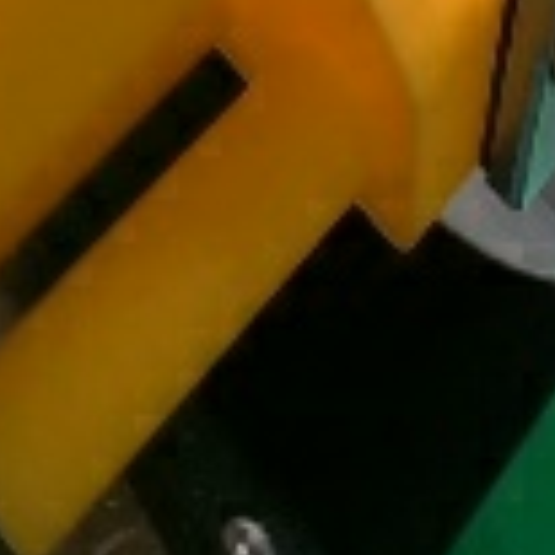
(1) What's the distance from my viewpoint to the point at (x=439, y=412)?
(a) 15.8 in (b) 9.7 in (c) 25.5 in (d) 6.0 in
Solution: (d)
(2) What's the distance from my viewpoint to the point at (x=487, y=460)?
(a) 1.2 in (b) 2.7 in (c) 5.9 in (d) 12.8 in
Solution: (c)
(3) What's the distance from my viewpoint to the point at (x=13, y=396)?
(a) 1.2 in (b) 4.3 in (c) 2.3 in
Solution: (b)
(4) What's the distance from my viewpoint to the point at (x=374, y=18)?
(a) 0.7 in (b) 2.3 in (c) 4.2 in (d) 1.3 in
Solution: (c)
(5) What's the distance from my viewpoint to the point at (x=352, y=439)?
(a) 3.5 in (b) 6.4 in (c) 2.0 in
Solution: (b)
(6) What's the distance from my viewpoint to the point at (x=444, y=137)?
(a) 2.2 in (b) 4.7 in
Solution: (b)
